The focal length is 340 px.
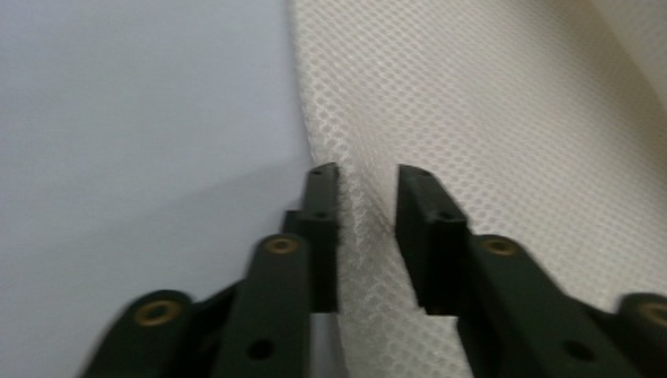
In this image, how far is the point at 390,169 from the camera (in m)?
0.146

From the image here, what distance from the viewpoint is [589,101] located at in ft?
0.619

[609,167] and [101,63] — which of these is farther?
[609,167]

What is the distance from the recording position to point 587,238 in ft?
0.537

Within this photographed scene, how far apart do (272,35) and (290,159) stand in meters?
0.061

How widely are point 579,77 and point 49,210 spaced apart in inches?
10.18

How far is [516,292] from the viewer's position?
6.2 cm

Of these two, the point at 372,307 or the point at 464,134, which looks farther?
the point at 464,134

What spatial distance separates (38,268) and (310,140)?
0.102m

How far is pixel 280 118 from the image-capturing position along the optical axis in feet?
0.484

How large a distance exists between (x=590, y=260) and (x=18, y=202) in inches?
9.22

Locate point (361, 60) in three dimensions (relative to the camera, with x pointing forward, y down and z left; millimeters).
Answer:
(165, -62, -13)

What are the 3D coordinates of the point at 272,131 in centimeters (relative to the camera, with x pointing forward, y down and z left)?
(14.6, -2.5, 2.6)

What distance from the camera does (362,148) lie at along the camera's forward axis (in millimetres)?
141

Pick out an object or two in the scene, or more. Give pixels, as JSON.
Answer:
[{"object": "mesh", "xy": [488, 118]}]

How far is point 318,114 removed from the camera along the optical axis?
0.140 metres

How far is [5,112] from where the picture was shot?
0.393 ft
